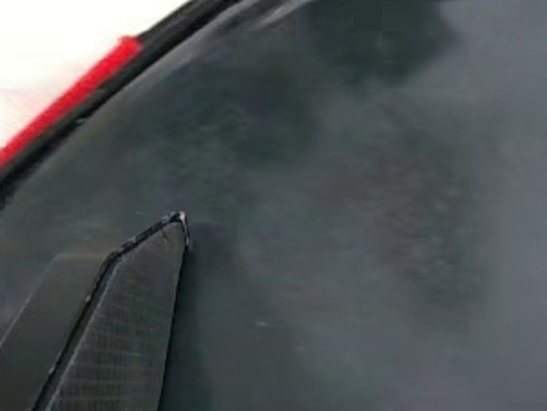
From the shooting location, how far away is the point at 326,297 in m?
0.100

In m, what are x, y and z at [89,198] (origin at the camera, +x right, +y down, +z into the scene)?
(-0.027, -0.001, 0.109)

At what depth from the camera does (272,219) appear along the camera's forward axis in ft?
0.358

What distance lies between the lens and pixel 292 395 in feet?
0.309

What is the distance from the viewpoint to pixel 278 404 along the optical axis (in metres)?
0.094

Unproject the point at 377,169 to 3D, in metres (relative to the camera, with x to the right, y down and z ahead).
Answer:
(0.016, -0.006, 0.110)

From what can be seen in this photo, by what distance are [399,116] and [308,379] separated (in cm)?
4.5

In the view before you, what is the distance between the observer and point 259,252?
0.349ft

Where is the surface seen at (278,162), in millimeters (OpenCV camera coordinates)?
(1, -7, 114)

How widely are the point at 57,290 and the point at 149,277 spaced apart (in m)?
0.018

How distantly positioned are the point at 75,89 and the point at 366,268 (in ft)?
0.183

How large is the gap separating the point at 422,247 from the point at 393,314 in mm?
11

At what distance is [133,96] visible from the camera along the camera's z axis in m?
0.116

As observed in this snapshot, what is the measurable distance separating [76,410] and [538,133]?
8.0 cm

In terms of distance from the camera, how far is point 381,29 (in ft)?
0.403

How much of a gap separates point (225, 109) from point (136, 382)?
0.160ft

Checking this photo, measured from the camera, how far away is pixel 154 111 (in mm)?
116

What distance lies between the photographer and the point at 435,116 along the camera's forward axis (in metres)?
0.114
